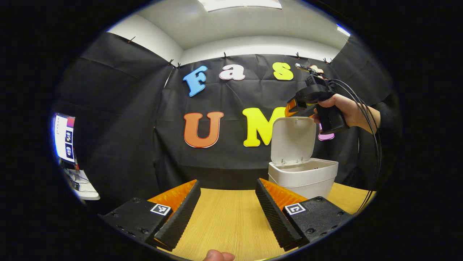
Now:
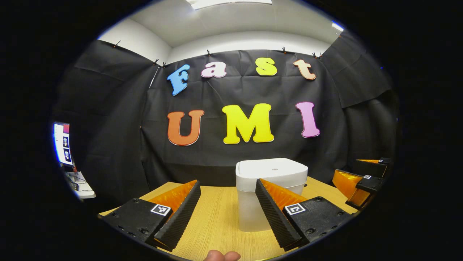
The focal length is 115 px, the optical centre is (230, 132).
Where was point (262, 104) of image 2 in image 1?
[281, 107]
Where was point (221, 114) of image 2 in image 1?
[241, 117]
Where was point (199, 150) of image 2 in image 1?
[218, 153]
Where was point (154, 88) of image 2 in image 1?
[169, 88]
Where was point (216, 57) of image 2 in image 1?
[233, 60]
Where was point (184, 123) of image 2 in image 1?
[202, 124]
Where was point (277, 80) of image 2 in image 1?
[294, 84]
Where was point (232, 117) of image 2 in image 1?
[253, 120]
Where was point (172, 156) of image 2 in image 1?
[188, 159]
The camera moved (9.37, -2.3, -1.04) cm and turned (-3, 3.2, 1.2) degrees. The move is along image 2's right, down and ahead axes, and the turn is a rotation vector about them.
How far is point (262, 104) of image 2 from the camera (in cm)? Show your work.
Match in image 1: (281, 107)
Lens distortion: too large to triangulate
Depth: about 78.1 cm
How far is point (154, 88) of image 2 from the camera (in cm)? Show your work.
Match in image 1: (169, 88)
Lens distortion: too large to triangulate
Depth: about 81.0 cm
